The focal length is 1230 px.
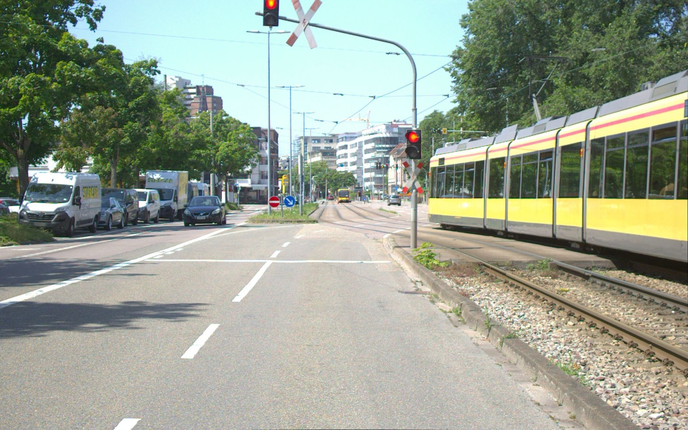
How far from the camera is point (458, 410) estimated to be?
8.81m

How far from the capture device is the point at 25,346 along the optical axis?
482 inches

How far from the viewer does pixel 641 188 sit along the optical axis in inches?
905

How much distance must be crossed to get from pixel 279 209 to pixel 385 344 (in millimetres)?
53624

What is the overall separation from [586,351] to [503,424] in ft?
13.0

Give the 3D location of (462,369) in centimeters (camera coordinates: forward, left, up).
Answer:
(1099, -108, -142)

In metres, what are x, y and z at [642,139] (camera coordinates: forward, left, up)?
(23.04, -5.64, 1.33)

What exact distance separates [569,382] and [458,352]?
9.03ft

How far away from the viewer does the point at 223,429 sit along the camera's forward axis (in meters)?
7.94

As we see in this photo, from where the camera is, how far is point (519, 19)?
71.7 metres

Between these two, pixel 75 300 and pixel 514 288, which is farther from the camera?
pixel 514 288

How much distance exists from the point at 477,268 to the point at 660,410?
47.6 feet

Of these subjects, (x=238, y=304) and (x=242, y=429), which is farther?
(x=238, y=304)

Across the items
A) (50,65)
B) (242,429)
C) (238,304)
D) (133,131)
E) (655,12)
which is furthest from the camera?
(655,12)

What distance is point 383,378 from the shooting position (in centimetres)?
1029

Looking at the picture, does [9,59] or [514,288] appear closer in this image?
[514,288]

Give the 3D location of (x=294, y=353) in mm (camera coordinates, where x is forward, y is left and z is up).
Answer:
(11829, 453, -1367)

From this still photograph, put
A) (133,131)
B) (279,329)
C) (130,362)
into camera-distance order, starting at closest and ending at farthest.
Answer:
1. (130,362)
2. (279,329)
3. (133,131)

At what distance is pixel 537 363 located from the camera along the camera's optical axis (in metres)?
10.5

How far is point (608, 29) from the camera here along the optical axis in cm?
7572

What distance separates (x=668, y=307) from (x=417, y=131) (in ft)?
47.0

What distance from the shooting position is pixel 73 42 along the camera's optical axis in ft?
163

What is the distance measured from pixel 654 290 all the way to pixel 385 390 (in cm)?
1100
